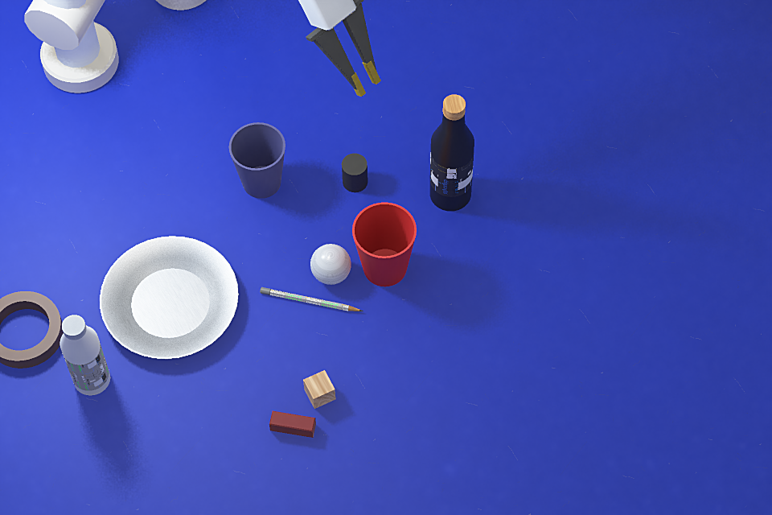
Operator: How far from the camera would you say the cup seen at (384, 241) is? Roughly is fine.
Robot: 259 centimetres
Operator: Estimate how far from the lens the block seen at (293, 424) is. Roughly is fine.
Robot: 245 centimetres
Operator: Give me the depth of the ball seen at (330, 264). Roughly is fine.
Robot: 253 centimetres
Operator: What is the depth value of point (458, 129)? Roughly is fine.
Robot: 248 centimetres
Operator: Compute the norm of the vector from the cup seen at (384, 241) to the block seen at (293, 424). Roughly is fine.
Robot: 31 centimetres
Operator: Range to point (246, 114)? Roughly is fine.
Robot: 272 centimetres
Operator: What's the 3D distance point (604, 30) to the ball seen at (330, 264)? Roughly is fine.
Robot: 59 centimetres
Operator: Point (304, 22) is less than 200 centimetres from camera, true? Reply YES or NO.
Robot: NO
